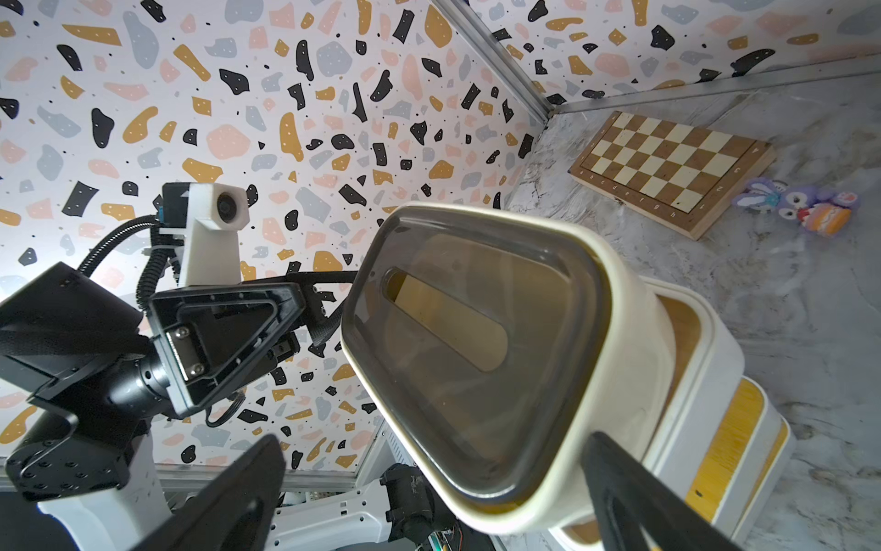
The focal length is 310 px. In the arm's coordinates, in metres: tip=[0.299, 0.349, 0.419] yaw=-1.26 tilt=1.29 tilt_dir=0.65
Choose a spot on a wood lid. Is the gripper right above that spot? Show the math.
Wood lid: at (684, 334)
Where the gripper would land: (744, 511)
Error right in the image ≈ 0.061 m (measured in the arm's xy plane; from this camera angle, the point appears left of the landing spot)
Error up in the image ≈ 0.046 m
Image right, in the arm's axes = (cos(yaw), sin(yaw)) = (cos(-1.26), sin(-1.26)) = (0.306, -0.952)
Image up, in the arm's axes = (-sin(yaw), cos(yaw)) = (0.952, 0.306)
Move = error right * image right + error up * image up = 0.061 * (0.306, -0.952) + 0.046 * (0.952, 0.306) = (0.062, -0.044) m
Target = tip + move = (0.299, 0.349) + (0.062, -0.044) = (0.361, 0.305) m
Length of the move = sqrt(0.062^2 + (-0.044)^2) = 0.076 m
Lined up (within 0.02 m)? 0.076 >= 0.02, so no
